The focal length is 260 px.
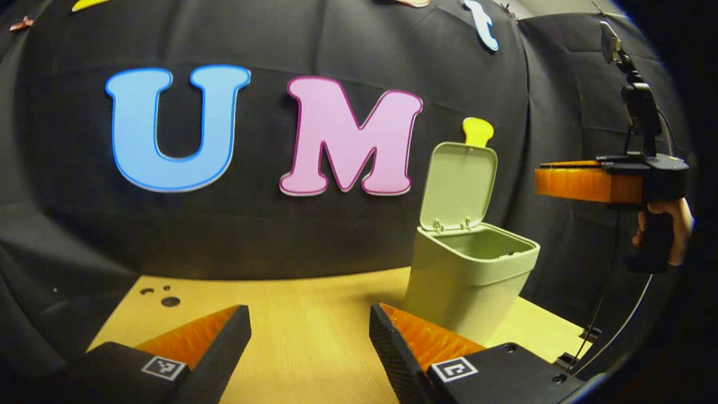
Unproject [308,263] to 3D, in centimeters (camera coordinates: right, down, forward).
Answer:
(-13.1, 18.9, 66.4)

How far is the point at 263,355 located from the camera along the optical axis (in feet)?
1.28

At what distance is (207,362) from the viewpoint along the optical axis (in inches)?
2.67

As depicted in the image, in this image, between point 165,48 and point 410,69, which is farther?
point 410,69

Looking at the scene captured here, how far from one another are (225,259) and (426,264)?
0.48 m

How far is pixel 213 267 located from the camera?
58.1 cm

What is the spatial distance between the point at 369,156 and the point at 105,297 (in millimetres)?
922

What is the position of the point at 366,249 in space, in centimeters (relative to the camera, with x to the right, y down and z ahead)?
(2.5, 15.1, 70.7)

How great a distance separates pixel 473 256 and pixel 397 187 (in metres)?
0.27

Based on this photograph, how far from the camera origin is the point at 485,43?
679 mm

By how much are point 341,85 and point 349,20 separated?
0.701ft

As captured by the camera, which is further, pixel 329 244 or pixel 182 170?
pixel 329 244

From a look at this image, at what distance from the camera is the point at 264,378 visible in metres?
0.33

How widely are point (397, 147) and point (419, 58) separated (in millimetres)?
294

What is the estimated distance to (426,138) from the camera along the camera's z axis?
64.4 centimetres

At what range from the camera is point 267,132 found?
486 millimetres

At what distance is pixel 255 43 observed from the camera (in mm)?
415

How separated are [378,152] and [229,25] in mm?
483

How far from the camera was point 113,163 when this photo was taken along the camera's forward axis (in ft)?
1.16

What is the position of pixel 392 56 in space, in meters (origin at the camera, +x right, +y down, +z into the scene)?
(0.103, -0.408, 0.543)

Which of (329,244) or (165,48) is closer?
(165,48)
